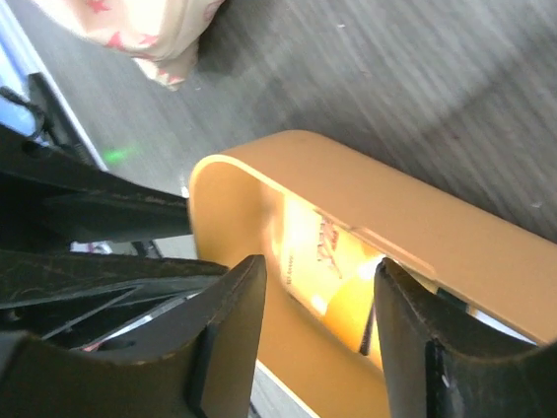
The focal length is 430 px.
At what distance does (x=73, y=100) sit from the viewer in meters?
0.38

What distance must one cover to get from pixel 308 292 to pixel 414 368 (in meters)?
0.12

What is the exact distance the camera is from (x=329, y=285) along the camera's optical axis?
0.18 m

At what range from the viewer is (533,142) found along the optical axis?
0.351 ft

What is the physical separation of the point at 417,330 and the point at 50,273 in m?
0.13

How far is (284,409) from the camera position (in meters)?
0.30

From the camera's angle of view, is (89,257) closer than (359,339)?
Yes

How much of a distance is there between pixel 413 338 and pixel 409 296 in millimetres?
19

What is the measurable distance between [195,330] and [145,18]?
12.0 centimetres

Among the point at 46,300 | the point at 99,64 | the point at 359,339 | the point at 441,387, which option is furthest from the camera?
the point at 99,64

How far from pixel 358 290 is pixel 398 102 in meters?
0.08

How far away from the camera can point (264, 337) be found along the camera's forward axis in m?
0.19

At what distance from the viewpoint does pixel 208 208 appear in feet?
0.59

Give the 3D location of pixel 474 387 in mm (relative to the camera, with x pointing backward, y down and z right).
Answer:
(-48, 21, 24)

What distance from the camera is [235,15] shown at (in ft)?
0.59

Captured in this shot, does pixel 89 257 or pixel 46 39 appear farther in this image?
pixel 46 39

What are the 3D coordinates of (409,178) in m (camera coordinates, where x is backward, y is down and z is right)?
(-0.133, -0.010, 0.042)

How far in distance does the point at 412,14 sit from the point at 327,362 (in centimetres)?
14.1

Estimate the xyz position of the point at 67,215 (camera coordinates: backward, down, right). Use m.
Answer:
(-0.180, 0.003, -0.083)

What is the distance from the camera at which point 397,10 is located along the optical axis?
123mm

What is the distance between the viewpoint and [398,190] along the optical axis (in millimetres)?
127

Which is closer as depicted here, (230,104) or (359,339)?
(359,339)

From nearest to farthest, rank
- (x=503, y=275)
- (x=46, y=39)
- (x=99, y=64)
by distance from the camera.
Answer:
(x=503, y=275) → (x=99, y=64) → (x=46, y=39)
